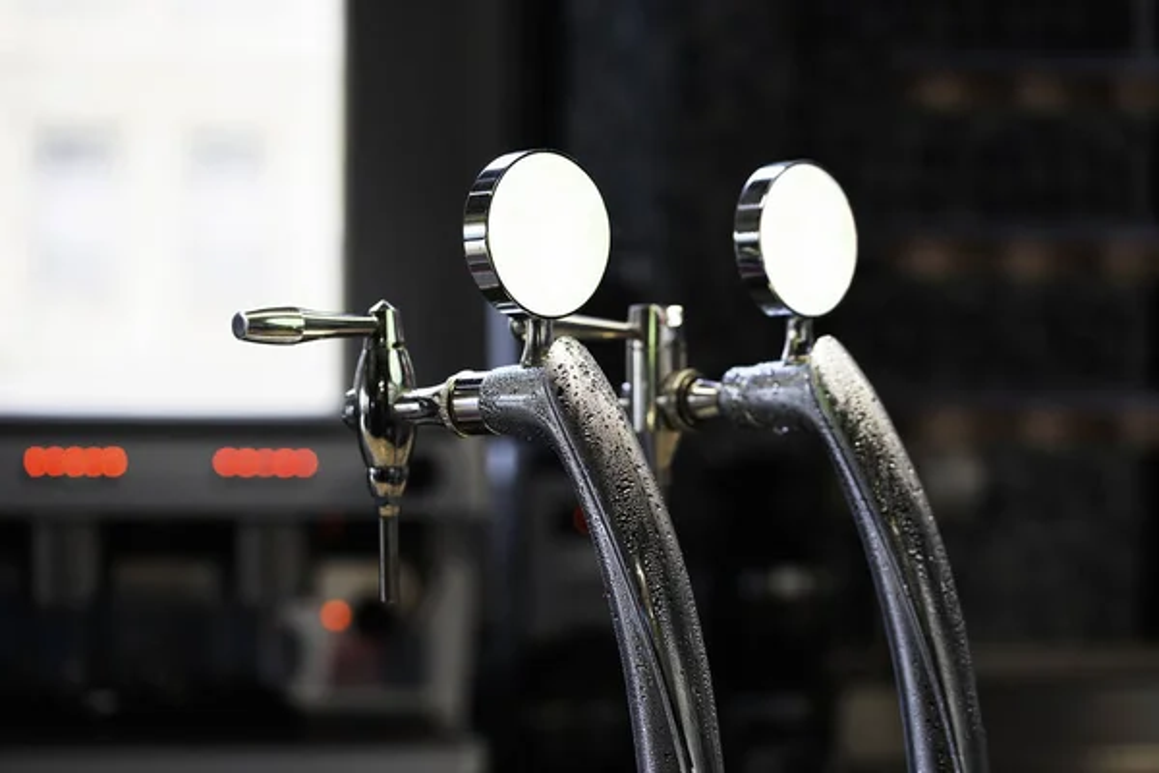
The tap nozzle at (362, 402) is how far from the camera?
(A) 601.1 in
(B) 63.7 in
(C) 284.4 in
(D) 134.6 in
(B) 63.7 in

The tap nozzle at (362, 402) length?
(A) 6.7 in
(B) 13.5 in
(A) 6.7 in

